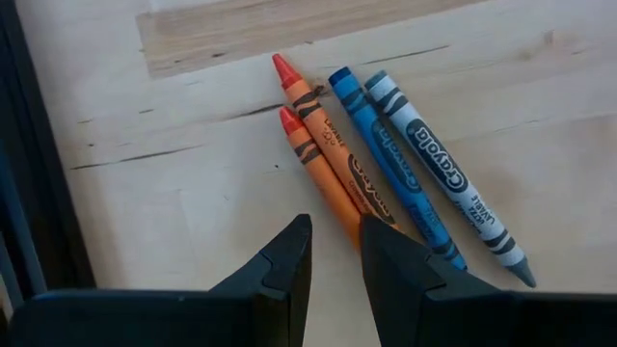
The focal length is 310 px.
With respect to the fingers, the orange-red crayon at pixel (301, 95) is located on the left.
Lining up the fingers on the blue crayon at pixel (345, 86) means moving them 2 mm right and 48 mm up.
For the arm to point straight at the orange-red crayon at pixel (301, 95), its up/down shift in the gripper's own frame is 45 mm up.
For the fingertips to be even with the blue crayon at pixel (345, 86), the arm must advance 12 mm.
